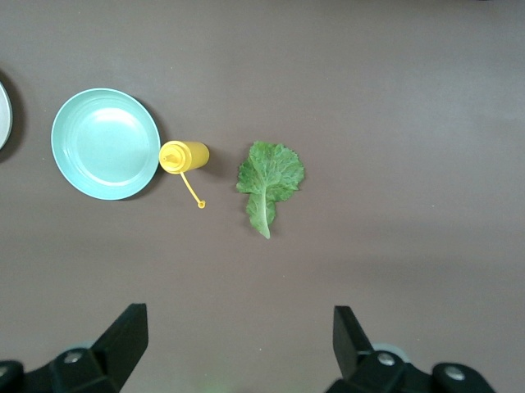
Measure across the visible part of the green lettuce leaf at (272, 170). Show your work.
Actual span ≈ 14.0 cm
Edges: (248, 212), (287, 147)
Span in pixels = √((287 - 248)² + (212 - 147)²) = 76 px
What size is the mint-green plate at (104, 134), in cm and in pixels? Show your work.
Actual span ≈ 19.8 cm
Edges: (105, 88), (105, 199)
Span in pixels = 199 - 88 = 111 px
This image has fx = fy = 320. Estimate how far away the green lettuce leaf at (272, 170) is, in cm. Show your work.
Depth = focal length · actual span / span in pixels = 320 · 14.0 / 76 = 58.9 cm
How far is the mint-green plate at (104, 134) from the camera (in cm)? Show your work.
Depth = focal length · actual span / span in pixels = 320 · 19.8 / 111 = 57.1 cm
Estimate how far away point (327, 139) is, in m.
0.580
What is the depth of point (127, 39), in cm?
55.6
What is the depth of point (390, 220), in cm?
60.3
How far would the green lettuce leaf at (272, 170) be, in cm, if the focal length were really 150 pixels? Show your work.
Depth = focal length · actual span / span in pixels = 150 · 14.0 / 76 = 27.6 cm
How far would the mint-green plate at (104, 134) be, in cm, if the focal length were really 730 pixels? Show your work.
Depth = focal length · actual span / span in pixels = 730 · 19.8 / 111 = 130.2 cm
